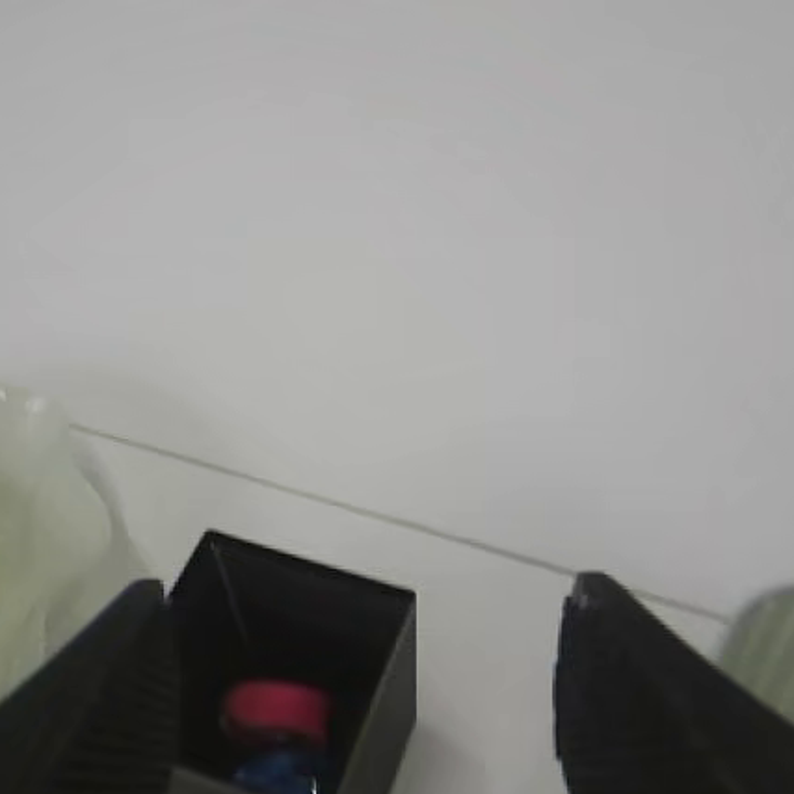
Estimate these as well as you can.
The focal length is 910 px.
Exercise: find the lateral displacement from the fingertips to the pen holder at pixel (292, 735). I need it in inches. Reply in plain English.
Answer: Roughly 0.8 inches to the left for the pen holder at pixel (292, 735).
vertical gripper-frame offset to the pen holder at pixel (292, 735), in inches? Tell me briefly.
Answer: Looks like 5.9 inches down.
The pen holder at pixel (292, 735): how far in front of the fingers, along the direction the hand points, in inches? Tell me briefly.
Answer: About 5.2 inches.
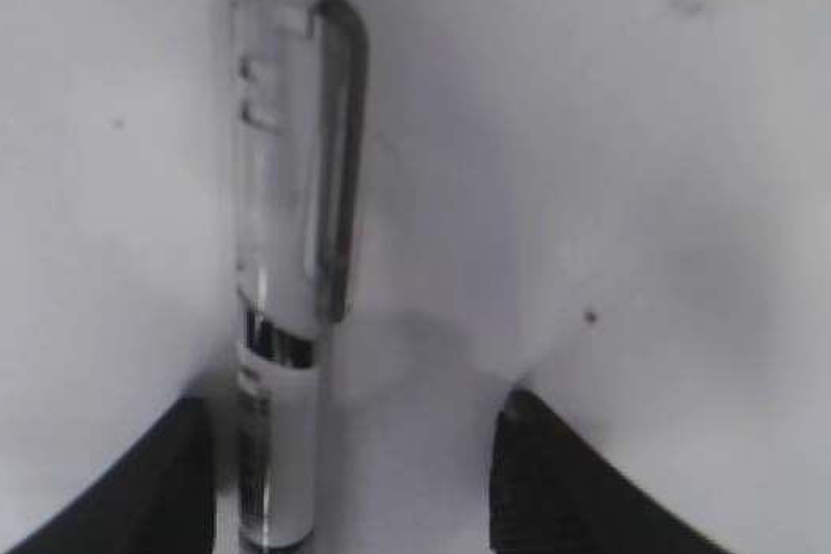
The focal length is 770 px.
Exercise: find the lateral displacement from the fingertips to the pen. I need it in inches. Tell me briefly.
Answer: Roughly 0.3 inches to the left for the pen.
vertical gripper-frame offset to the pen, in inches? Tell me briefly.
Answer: Looks like 1.1 inches up.
